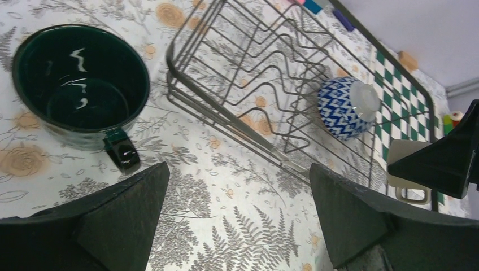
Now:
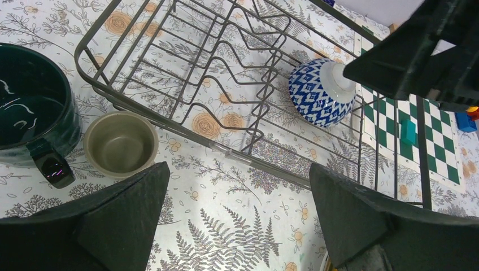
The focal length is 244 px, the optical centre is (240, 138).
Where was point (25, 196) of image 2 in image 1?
[77, 178]
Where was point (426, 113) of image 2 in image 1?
[422, 137]
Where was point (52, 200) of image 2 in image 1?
[103, 185]
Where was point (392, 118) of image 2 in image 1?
[395, 138]
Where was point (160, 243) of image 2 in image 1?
[198, 236]
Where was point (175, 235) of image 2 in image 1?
[211, 229]
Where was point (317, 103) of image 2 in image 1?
[344, 118]
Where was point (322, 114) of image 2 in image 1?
[346, 129]
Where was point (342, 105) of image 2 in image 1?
[365, 123]
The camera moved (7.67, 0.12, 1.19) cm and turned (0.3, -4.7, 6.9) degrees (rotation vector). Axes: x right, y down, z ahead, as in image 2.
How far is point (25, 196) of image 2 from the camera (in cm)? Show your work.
Match in image 1: (77, 178)
Lens distortion: small
Corrected for the turn = (77, 178) rotated by (-0.3, 4.7, -6.9) degrees = (110, 195)
Disparity in x = 110 − 25 = 85 px
Pixels from centre = 110 − 240 = -130 px
Depth = (focal length × move right − pixels from centre × move ahead) ÷ disparity = (244 × 7.67 − (-130) × 1.19) ÷ 85 = (1871.48 − (-154.7)) ÷ 85 = 2026.18 ÷ 85 = 23.8 cm
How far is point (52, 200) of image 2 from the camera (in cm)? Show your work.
Match in image 1: (103, 185)
Lens distortion: small
Corrected for the turn = (103, 185) rotated by (-0.3, 4.7, -6.9) degrees = (134, 199)
Disparity in x = 134 − 52 = 82 px
Pixels from centre = 134 − 240 = -106 px
Depth = (focal length × move right − pixels from centre × move ahead) ÷ disparity = (244 × 7.67 − (-106) × 1.19) ÷ 82 = (1871.48 − (-126.14)) ÷ 82 = 1997.62 ÷ 82 = 24.4 cm
